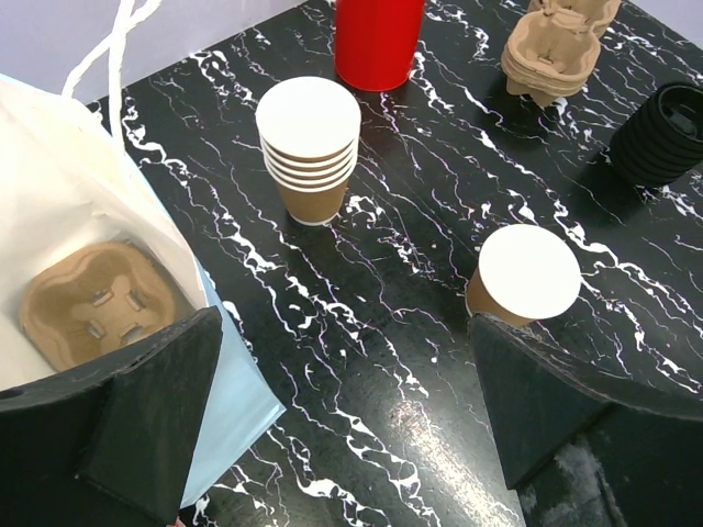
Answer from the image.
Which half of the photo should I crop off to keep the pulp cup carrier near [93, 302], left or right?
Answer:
right
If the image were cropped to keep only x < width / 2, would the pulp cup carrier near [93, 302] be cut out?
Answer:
no
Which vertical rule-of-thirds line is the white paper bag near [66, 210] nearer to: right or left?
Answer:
left
